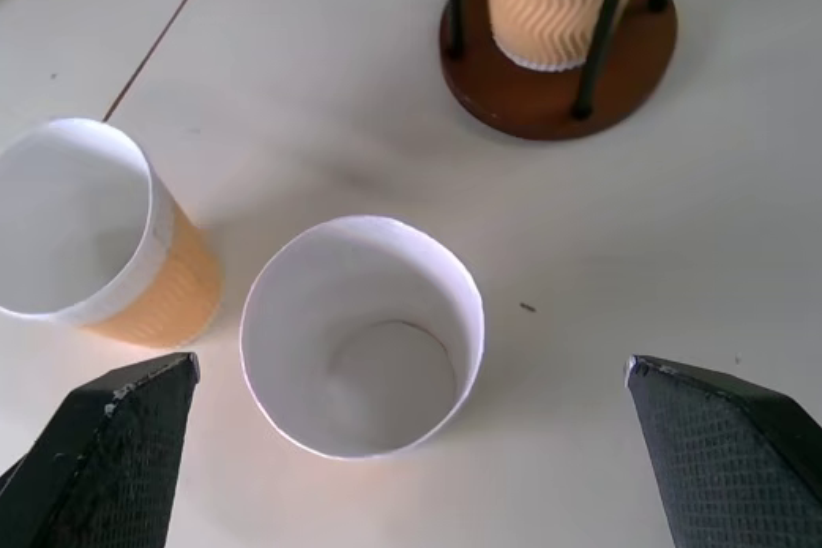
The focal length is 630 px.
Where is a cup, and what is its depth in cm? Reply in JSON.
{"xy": [76, 236], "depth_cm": 25.3}
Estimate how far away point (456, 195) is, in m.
0.279
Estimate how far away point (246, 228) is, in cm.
29.4
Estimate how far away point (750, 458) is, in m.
0.071
